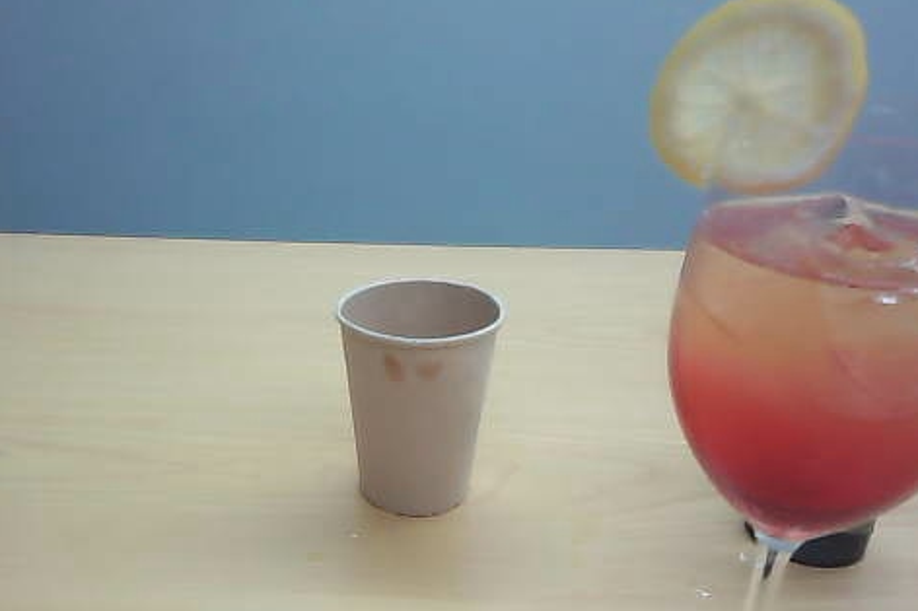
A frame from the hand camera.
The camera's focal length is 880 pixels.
For the beige paper cup seen at <417, 343>, the width is 0.059 meters.
When the beige paper cup seen at <417, 343> and the lemon slice seen at <757, 96> are compared by distance to the camera, the closer is the lemon slice.
Measured along its longest side, the beige paper cup seen at <417, 343> is about 0.112 meters.
